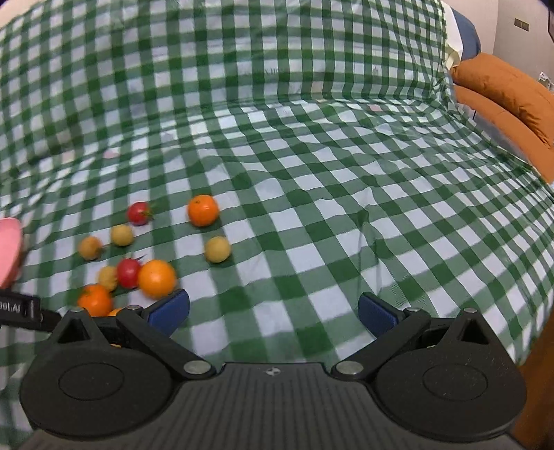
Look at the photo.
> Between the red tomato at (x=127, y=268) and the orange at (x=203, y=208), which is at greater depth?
I think the orange.
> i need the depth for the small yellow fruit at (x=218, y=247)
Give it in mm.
261 millimetres from the camera.
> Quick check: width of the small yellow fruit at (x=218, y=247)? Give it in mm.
27 millimetres, roughly.
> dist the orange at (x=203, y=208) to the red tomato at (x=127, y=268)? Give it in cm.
Roughly 10.9 centimetres.
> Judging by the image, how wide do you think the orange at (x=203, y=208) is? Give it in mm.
I'd say 36 millimetres.
